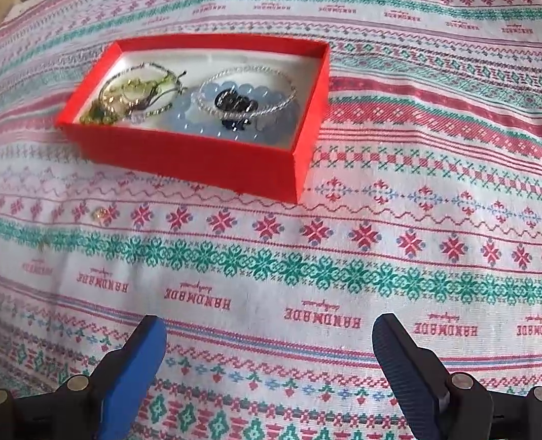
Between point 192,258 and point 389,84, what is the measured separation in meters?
0.198

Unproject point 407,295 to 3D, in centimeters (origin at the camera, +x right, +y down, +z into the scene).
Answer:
(7.7, 4.1, 16.0)

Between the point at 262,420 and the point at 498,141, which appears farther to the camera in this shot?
the point at 498,141

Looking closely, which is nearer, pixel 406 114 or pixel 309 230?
pixel 309 230

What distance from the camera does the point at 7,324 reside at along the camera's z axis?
16.8 centimetres

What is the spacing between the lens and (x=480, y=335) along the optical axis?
5.58 inches

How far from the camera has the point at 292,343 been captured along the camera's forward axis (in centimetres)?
15.5

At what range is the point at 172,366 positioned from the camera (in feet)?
0.504

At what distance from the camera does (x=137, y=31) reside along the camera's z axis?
30.5 cm

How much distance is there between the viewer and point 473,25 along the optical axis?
248 mm

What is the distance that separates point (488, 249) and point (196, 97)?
20.6 cm

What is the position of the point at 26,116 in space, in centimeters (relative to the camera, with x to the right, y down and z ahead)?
(-27.9, -12.3, 26.3)

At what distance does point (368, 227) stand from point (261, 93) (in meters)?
0.105

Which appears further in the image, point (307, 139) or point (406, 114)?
point (406, 114)

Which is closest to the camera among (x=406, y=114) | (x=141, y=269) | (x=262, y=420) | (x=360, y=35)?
(x=262, y=420)

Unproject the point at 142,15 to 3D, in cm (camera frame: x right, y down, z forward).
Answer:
(-16.7, -27.0, 32.1)

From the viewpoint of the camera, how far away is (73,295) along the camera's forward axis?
0.590 ft

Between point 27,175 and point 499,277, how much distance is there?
38.5 cm

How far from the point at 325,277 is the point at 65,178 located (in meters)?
0.228

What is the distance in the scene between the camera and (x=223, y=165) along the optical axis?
178 millimetres

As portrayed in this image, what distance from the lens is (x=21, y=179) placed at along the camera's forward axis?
0.737 ft

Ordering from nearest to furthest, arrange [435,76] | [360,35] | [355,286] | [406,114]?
1. [355,286]
2. [406,114]
3. [435,76]
4. [360,35]

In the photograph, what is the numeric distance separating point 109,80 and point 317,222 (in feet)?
0.643
